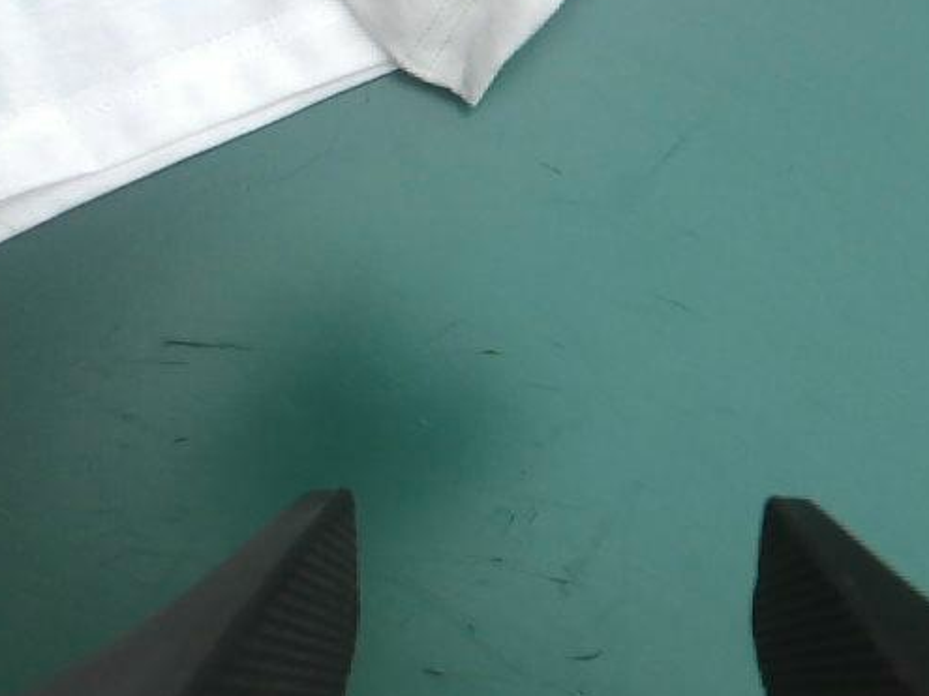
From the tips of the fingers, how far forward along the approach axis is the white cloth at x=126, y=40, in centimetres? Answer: 14.9
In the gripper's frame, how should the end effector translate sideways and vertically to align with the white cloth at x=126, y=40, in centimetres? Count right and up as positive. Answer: [-11.1, 5.5]
